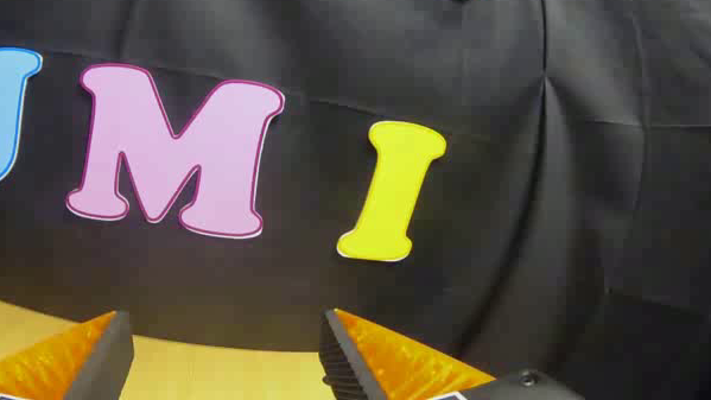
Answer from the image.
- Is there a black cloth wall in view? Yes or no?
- Yes
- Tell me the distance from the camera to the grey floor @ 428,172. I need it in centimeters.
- Not found
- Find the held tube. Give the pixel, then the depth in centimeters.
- Not in this picture
